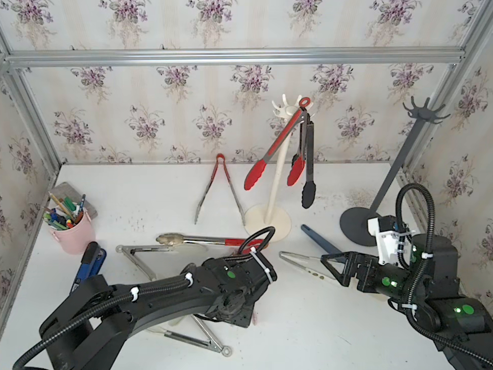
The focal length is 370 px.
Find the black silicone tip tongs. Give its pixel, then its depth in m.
(309, 191), 0.877 m
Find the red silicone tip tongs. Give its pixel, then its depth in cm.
(257, 169), 83.9 cm
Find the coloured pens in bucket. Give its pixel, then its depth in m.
(64, 213), 0.976 m
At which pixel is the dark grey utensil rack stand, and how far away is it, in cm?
(354, 220), 110.0 cm
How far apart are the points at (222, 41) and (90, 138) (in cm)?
52.7
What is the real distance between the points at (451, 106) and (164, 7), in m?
0.84
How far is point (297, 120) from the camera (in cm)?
73.7
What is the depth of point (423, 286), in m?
0.58
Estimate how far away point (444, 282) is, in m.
0.57
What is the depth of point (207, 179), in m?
1.19
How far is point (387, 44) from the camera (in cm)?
98.2
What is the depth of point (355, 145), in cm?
123.8
